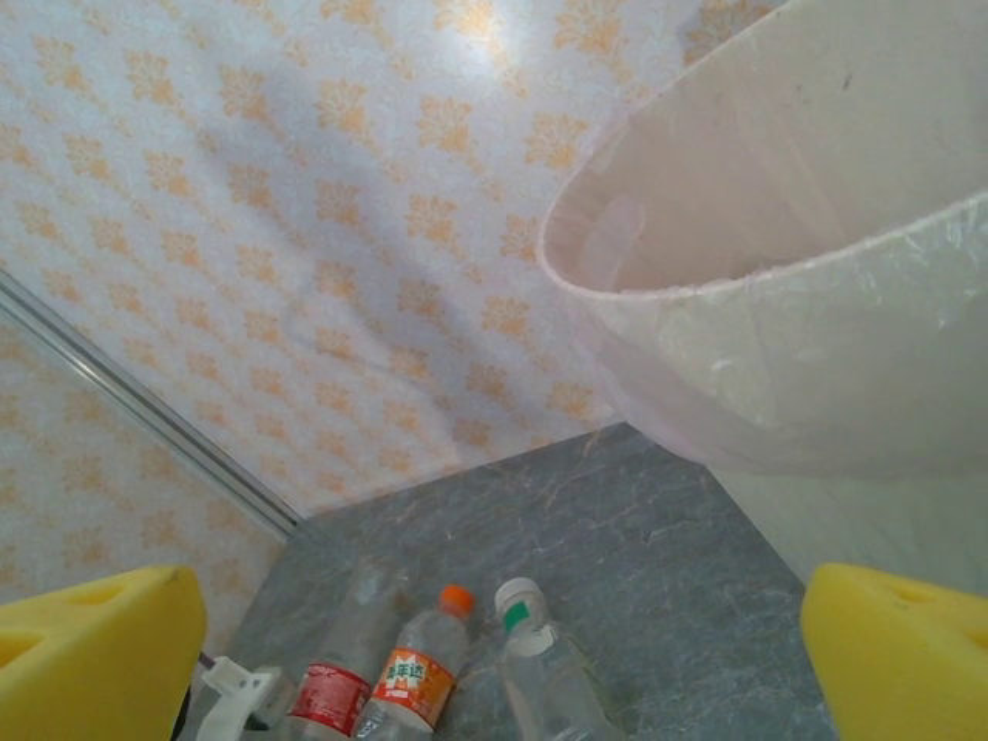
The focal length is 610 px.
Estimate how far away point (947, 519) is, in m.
0.206
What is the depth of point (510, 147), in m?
0.506
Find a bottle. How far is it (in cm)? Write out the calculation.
Position in the image: (547, 675)
Opposite edges: (505, 688), (581, 652)
Span in pixels = √((581 − 505)² + (688 − 652)²) = 84 px
Real span ≈ 6.0 cm
Distance = focal length × real span ÷ span in pixels = 610 × 6.0 ÷ 84 = 43.6 cm
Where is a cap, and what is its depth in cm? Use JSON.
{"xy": [454, 595], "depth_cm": 54.9}
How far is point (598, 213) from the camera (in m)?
0.334
